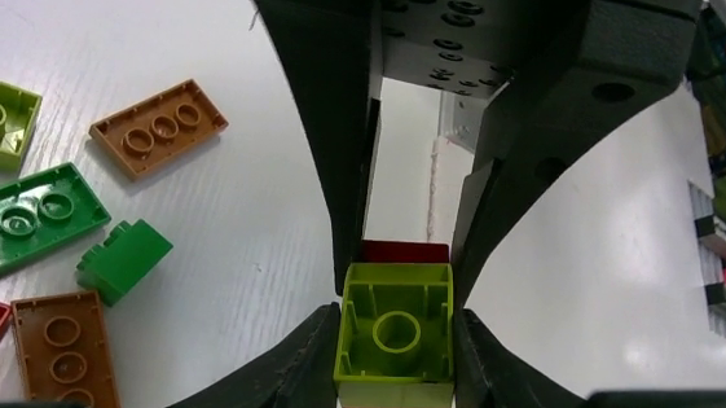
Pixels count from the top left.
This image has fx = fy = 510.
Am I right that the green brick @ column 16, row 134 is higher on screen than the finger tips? Yes
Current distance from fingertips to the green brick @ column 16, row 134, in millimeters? Around 199 millimeters
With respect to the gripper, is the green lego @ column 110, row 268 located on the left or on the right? Left
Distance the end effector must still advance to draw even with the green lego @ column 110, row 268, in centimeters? Around 5.6 centimeters
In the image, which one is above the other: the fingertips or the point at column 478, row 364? The fingertips
